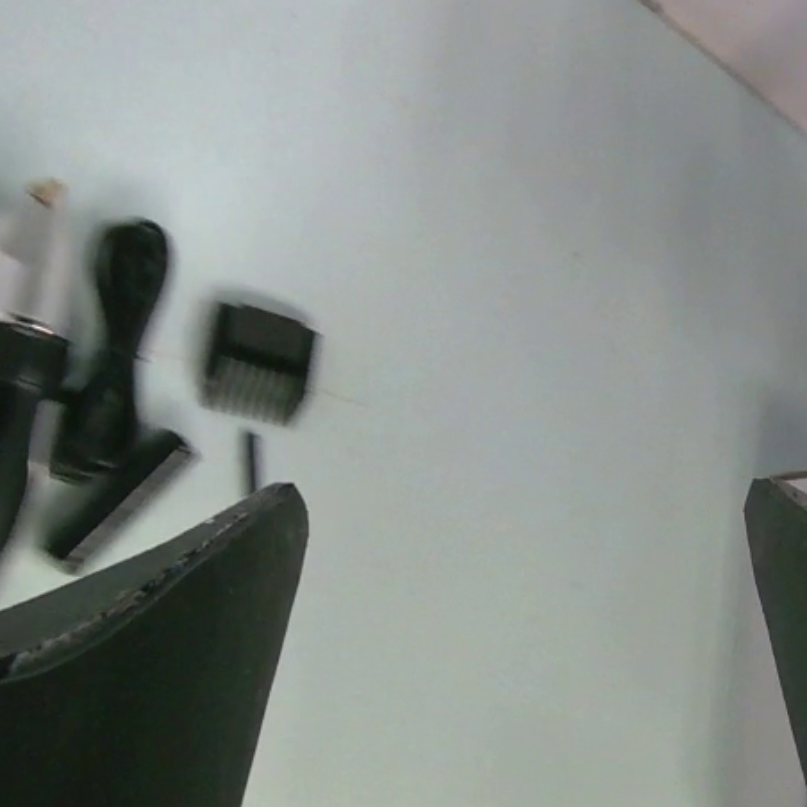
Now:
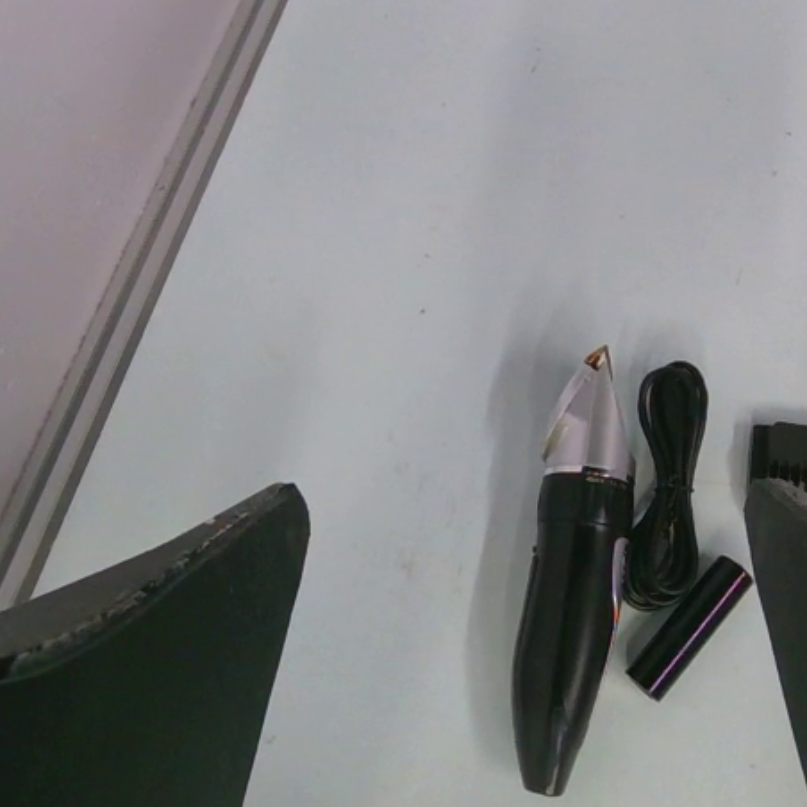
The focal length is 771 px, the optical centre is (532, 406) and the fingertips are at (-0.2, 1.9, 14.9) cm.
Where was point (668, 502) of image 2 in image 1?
[112, 368]
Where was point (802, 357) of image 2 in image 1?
[264, 235]
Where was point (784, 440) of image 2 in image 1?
[248, 323]
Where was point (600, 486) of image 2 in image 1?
[32, 340]
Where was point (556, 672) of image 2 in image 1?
out of view
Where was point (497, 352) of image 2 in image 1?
out of view
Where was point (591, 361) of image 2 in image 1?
[41, 195]
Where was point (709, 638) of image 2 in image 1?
[146, 516]
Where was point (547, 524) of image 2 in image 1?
out of view
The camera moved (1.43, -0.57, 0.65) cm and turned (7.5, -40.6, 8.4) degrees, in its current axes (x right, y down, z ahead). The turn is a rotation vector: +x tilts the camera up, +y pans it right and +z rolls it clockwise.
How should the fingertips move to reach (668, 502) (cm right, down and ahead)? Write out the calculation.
Match in image 1: (112, 368)
Lens distortion: small, but the shift is too small to rely on once the turn is undone
Depth by eye ≈ 33.3 cm
Right of the camera = (x - centre x) * depth / focal length = (668 - 532) * 33.3 / 771 = 5.9 cm
Down from the camera = (y - centre y) * depth / focal length = (502 - 406) * 33.3 / 771 = 4.1 cm
Offset = (right, down, depth) - fingertips = (5.9, 4.1, 33.3) - (-0.2, 1.9, 14.9) = (6.1, 2.2, 18.4) cm
Is that point where the fingertips would close? no
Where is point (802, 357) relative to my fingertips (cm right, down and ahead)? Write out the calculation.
Match in image 1: (264, 235)
Lens distortion: too large to triangulate
Depth by eye ≈ 37.0 cm
Right of the camera = (x - centre x) * depth / focal length = (802 - 532) * 37.0 / 771 = 13.0 cm
Down from the camera = (y - centre y) * depth / focal length = (357 - 406) * 37.0 / 771 = -2.4 cm
Offset = (right, down, depth) - fingertips = (13.0, -2.4, 37.0) - (-0.2, 1.9, 14.9) = (13.2, -4.3, 22.1) cm
Is that point where the fingertips would close? no
